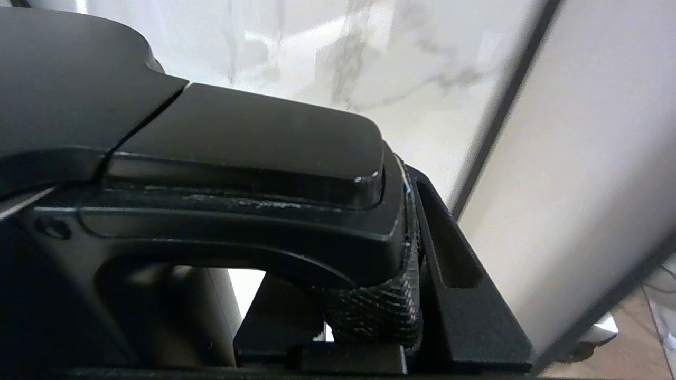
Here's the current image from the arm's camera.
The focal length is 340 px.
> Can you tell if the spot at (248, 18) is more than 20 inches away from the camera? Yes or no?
No.
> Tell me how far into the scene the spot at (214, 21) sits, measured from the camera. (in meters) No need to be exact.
0.35 meters.
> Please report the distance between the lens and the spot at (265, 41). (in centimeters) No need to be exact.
33 centimeters.
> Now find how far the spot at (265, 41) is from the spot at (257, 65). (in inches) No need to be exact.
1 inch.
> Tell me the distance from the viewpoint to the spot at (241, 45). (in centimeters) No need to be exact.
35 centimeters.
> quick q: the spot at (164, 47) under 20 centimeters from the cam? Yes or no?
No.
